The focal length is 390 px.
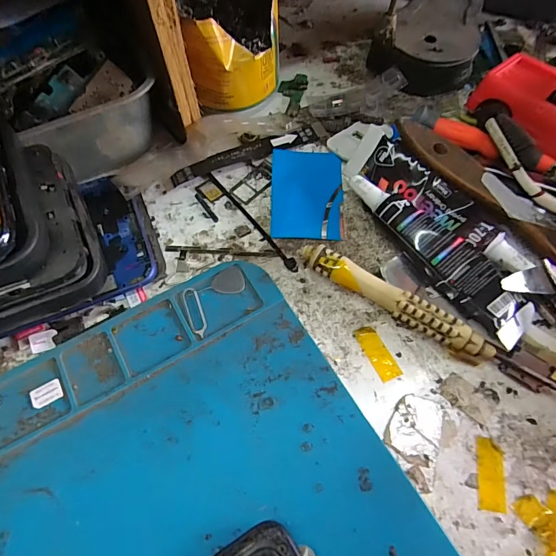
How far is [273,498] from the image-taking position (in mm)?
150

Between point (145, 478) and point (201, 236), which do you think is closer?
point (145, 478)

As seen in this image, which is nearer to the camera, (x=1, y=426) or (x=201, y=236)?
(x=1, y=426)

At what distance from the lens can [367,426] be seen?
0.161 meters

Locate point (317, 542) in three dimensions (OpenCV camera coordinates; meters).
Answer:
(0.014, 0.096, 0.143)

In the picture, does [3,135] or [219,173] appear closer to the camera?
[3,135]

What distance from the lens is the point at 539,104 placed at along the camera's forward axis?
0.209m

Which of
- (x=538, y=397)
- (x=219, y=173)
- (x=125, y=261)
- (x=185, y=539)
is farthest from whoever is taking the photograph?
(x=219, y=173)

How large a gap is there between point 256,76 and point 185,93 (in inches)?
1.81

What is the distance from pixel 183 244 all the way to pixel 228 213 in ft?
0.099

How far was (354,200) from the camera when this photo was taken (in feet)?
0.712

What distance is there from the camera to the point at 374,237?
0.206 m

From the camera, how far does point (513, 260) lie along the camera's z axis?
0.182 metres

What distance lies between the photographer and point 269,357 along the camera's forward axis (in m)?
0.175

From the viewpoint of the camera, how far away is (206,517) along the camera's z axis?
0.147 meters

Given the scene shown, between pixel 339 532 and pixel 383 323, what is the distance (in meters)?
0.086

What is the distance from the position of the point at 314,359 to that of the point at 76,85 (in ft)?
0.598

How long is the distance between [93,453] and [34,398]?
0.120ft

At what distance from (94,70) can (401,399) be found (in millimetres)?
218

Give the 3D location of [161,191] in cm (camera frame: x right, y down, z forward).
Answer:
(-6.6, -4.9, 22.3)

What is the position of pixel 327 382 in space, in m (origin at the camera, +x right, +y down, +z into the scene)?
(0.022, 0.045, 0.169)

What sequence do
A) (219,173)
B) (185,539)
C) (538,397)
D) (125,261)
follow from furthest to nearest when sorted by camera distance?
1. (219,173)
2. (125,261)
3. (538,397)
4. (185,539)

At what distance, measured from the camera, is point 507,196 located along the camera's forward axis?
0.197 m
